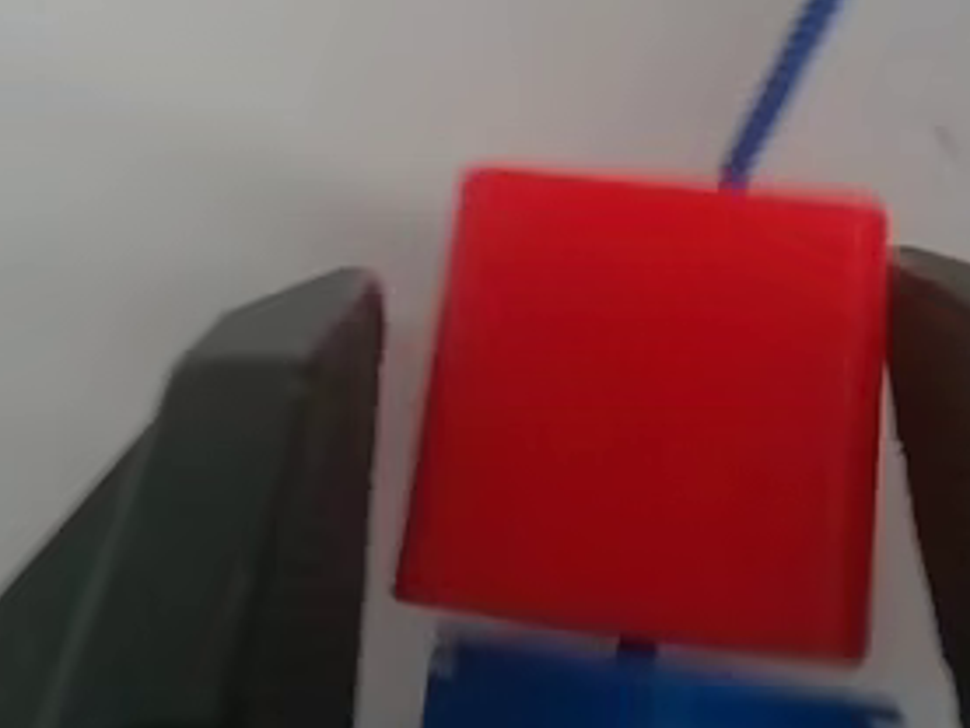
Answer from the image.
If you ran np.flipud on the photo, which side would the red block at pixel 653,425 appear on, right or left? right
What sign is the red block at pixel 653,425's horizontal offset from centre if leftward counts as positive, negative or positive? negative
